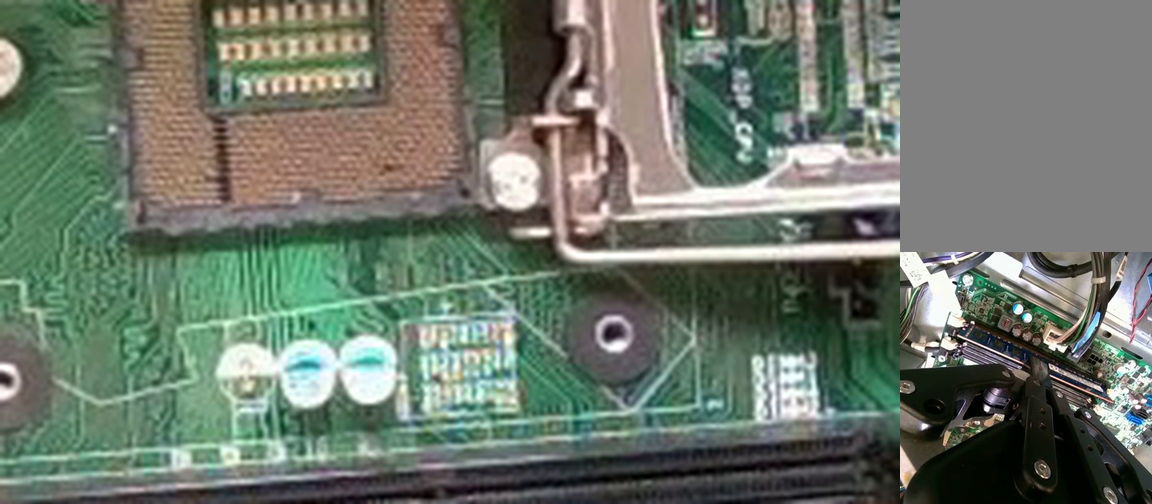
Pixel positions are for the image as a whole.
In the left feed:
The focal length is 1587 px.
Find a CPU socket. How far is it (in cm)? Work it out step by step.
Location: (302, 38)
Edges: (120, 62), (459, 39)
Apparent span = sqrt((459 - 120)**2 + (62 - 39)**2) = 340 px
True span ~ 4.1 cm
Depth = focal length * true span / apparent span = 1587 * 4.1 / 340 = 19.1 cm
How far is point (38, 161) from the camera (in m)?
0.19
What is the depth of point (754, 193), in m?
0.18
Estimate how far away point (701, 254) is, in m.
0.19
